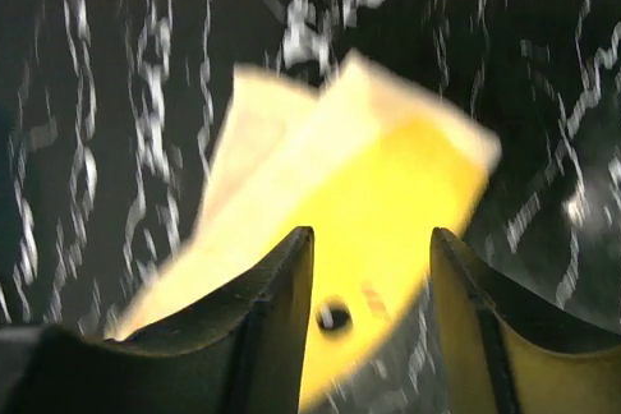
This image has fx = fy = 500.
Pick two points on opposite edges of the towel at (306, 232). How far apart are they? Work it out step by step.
Real span ≈ 13.8 cm
Endpoints: (211, 181), (417, 293)
Span in the image = √((417 - 211)² + (293 - 181)²) = 234 px
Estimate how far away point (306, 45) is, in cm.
26.9
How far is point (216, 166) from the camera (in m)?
0.297
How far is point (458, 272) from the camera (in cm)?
10.9
